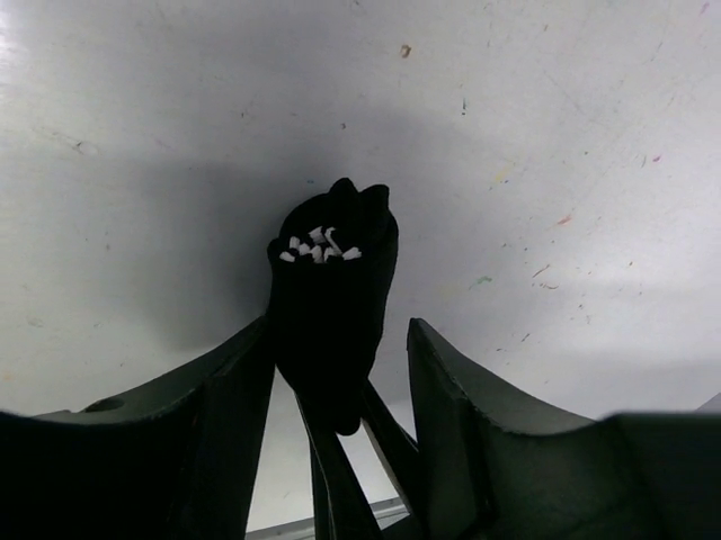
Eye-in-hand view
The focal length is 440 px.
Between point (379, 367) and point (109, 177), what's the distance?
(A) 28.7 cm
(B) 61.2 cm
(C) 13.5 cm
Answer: C
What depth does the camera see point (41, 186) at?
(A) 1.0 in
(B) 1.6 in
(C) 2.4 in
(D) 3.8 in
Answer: D
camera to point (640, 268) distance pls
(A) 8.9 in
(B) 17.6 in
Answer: A
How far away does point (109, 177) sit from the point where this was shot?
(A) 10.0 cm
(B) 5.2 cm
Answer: A
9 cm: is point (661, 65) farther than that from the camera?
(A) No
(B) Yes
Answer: B
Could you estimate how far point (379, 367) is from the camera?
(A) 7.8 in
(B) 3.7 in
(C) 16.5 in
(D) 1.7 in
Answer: A
